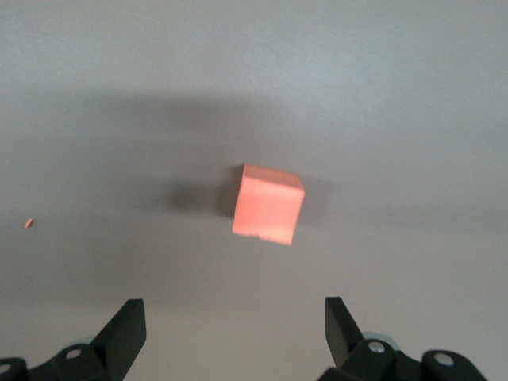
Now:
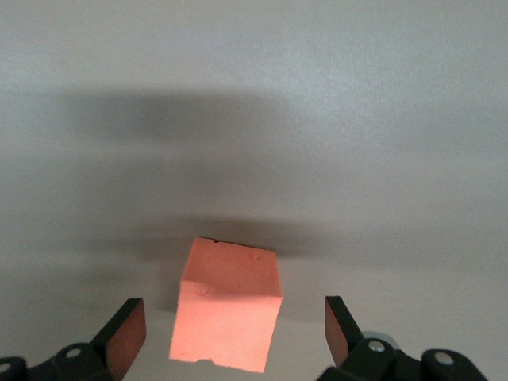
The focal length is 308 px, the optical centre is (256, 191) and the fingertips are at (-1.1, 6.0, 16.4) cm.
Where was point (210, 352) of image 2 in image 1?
[257, 227]
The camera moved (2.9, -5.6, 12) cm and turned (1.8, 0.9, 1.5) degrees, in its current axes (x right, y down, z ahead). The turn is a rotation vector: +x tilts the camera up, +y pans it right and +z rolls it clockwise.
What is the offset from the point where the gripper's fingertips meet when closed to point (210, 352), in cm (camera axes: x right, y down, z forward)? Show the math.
Same point in image 1: (257, 227)
Lens distortion: small
With the camera's turn undone = (257, 227) rotated by (-1.8, -0.9, -1.5) degrees = (253, 237)
Shift in y = 237 − 352 = -115 px
Pixels from centre = 237 − 191 = 46 px
Depth = (focal length × move down − pixels from centre × move ahead) / shift = (308 × (-5.6) − 46 × 12) / (-115) = (-1724.8 − 552) / (-115) = -2276.8 / (-115) = 19.8 cm
Right of the camera = (x − centre x) × depth / focal length = (210 − 256) × 19.8 / 308 = -3.0 cm
Down from the camera = (y − centre y) × depth / focal length = (352 − 191) × 19.8 / 308 = 10.4 cm
From the fingertips = (right, down, depth) − fingertips = (-3.0, 10.4, 19.8) − (-1.1, 6.0, 16.4) = (-1.9, 4.4, 3.4) cm
Between the fingers? no
